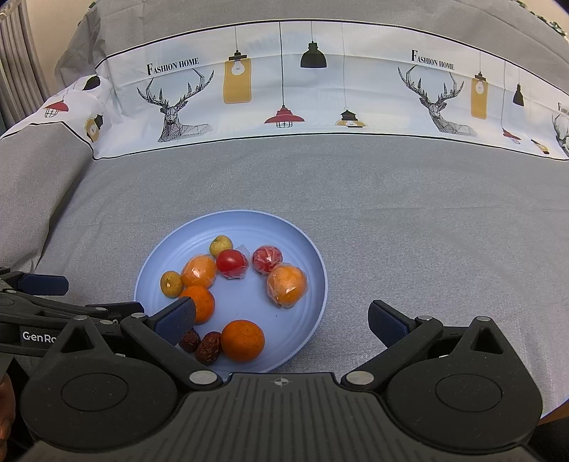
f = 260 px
The estimated distance from the grey tablecloth at pixel <427, 231> to the light blue plate at pixel <309, 256> is 167 mm.
The photo places the surface at <398, 39> at a depth of 445 mm.
The range from the camera to the grey tablecloth at pixel <427, 231> is 313 mm.
Measured from the camera, the surface at <65, 144> is 378 mm away.
Measured from the camera, the light blue plate at pixel <309, 256> is 282 mm away.
